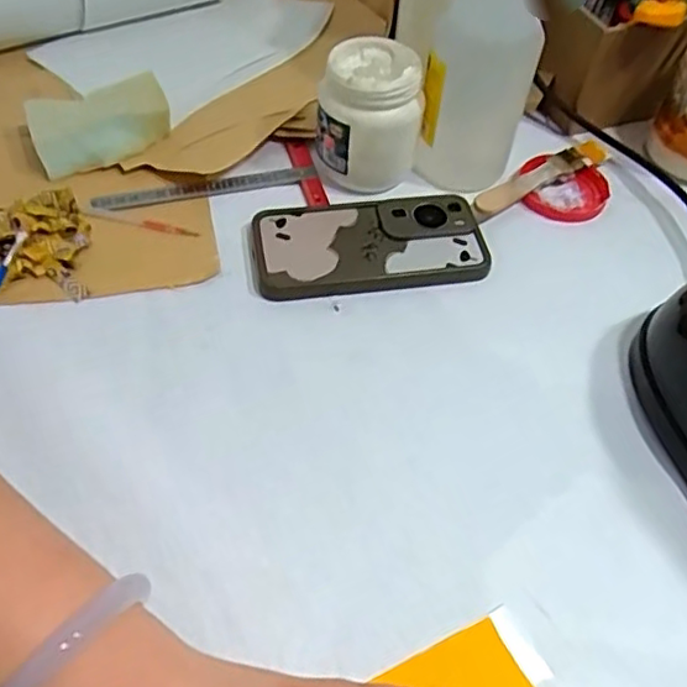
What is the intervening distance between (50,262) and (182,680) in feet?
0.984

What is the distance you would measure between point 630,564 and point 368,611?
141mm

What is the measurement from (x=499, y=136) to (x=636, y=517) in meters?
0.299

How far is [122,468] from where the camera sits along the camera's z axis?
409 millimetres

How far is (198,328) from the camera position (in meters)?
0.467

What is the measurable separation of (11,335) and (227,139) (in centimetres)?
22.3

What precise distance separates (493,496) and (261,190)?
28.6 cm

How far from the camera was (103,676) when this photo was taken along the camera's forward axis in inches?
10.69

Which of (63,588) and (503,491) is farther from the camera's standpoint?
(503,491)

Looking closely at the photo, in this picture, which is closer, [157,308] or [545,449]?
[545,449]

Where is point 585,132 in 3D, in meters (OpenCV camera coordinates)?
(0.208, -0.181, 0.607)

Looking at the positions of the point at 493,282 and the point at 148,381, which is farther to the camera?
the point at 493,282

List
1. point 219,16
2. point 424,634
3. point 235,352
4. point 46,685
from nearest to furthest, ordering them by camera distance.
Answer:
point 46,685
point 424,634
point 235,352
point 219,16

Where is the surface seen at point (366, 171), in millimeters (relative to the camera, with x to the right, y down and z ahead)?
(17, -130, 533)

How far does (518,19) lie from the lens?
0.452 metres

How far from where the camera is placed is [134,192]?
53.7cm

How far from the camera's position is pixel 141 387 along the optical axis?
17.32 inches

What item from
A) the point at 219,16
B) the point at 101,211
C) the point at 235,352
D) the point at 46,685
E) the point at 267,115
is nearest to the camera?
the point at 46,685

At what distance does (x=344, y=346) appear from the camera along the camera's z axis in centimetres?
46.1

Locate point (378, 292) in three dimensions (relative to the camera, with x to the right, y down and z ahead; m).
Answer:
(0.024, -0.035, 0.488)

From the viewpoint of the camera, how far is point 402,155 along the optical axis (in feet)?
1.723

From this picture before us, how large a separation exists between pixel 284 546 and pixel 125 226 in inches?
10.38

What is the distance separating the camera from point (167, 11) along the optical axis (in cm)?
67.7
